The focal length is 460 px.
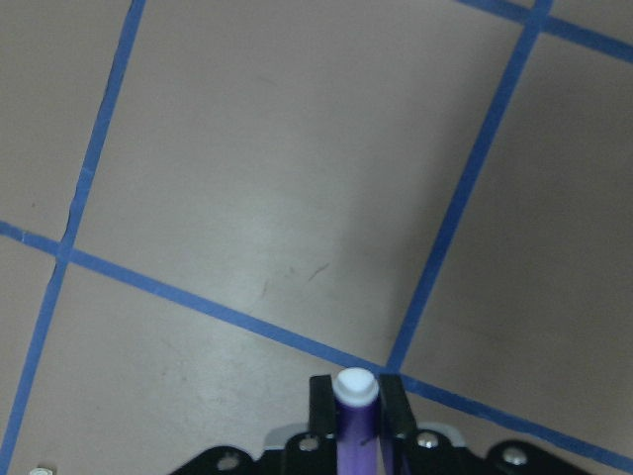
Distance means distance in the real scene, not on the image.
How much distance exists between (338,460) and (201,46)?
274 millimetres

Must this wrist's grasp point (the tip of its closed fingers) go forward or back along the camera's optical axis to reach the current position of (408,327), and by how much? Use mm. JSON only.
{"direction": "forward", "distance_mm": 147}

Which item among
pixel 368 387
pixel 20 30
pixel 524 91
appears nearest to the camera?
pixel 368 387

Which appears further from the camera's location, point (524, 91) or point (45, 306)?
point (45, 306)

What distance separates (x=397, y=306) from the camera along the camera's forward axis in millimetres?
307

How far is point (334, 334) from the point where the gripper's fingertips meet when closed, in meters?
0.152

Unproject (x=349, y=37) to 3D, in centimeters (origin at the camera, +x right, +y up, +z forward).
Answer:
(1.9, 12.8, 29.1)

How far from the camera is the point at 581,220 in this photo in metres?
0.291

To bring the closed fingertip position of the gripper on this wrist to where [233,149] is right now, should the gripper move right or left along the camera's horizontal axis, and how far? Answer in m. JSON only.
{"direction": "left", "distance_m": 0.069}

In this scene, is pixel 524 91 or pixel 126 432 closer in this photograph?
pixel 524 91

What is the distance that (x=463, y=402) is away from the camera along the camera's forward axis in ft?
1.016

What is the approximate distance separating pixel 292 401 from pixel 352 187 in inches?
6.04

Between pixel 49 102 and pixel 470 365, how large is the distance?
0.335 metres

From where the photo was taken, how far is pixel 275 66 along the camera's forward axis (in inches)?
11.67

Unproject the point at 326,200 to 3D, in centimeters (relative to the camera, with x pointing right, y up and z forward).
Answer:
(0.5, 2.6, 30.3)

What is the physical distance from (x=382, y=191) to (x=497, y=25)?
123mm

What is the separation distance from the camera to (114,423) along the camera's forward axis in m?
0.332

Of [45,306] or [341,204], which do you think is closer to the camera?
[341,204]

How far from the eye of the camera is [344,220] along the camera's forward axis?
11.95 inches

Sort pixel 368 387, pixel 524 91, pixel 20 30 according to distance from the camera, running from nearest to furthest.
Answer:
pixel 368 387, pixel 524 91, pixel 20 30

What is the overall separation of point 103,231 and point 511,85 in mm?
286

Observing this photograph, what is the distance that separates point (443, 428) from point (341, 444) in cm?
2.8

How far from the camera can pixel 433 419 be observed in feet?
1.025

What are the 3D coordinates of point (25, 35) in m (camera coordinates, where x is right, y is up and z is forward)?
(-0.198, 0.138, 0.307)

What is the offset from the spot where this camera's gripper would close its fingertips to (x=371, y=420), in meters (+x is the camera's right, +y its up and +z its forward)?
(0.002, 0.008, -0.034)

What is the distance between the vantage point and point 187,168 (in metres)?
0.309

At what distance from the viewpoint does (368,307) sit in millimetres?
308
